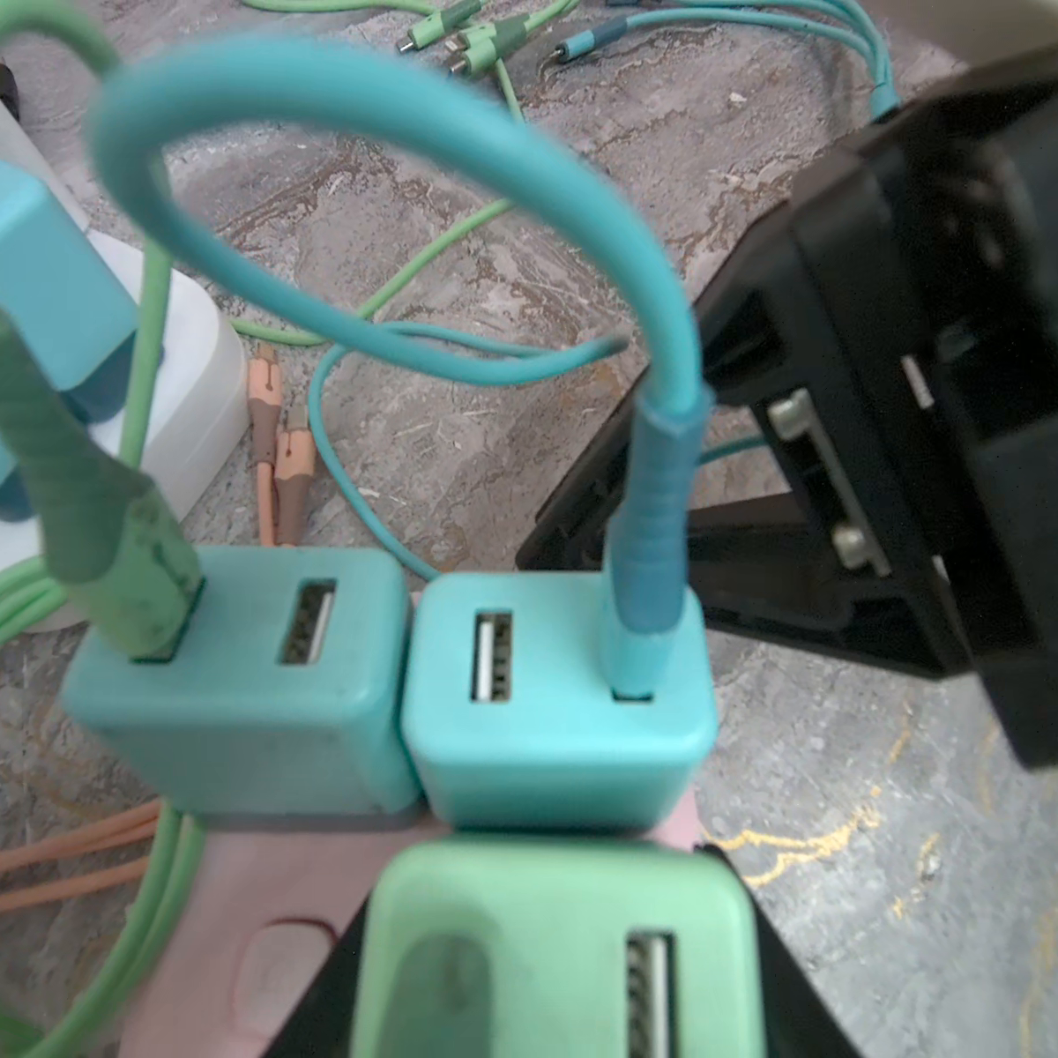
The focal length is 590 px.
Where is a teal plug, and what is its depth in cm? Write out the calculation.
Pixel: (253, 725)
Edge pixels: (63, 687), (399, 687)
Span in the image = 399 - 63 = 336 px
Physical span ≈ 4.0 cm
Depth = focal length · physical span / span in the image = 590 · 4.0 / 336 = 7.0 cm
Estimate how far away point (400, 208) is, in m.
0.217
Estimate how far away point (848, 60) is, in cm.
25.7
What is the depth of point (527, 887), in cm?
6.4
